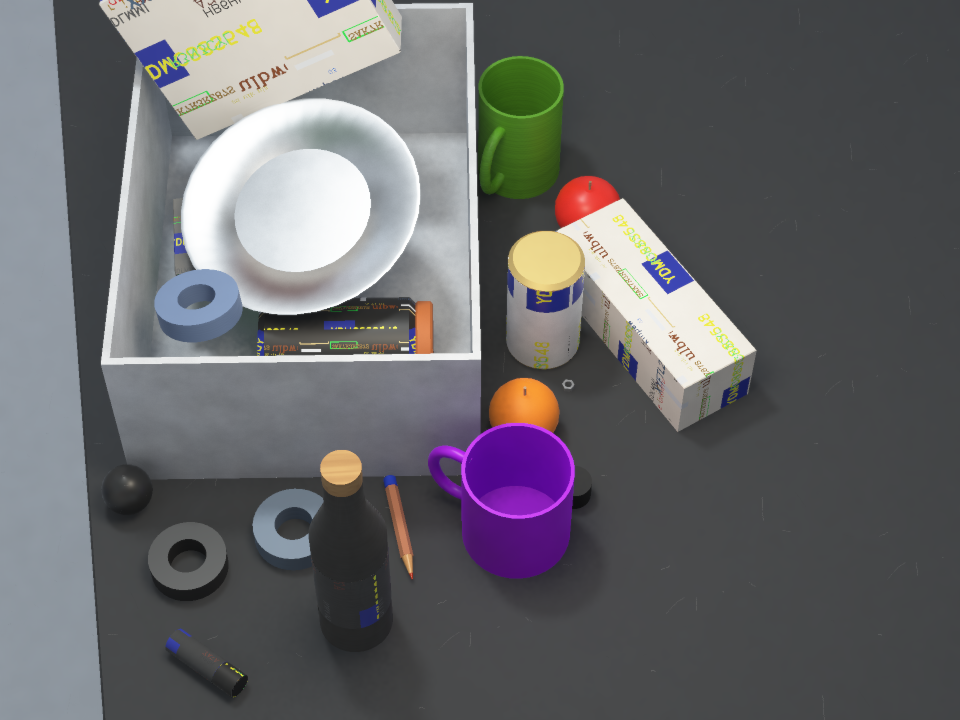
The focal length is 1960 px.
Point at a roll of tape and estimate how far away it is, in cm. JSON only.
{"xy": [197, 578], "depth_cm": 160.5}
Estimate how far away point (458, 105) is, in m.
1.88
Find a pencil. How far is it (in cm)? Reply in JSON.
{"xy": [399, 522], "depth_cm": 164.7}
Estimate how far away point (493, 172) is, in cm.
185.1
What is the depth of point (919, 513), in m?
1.67
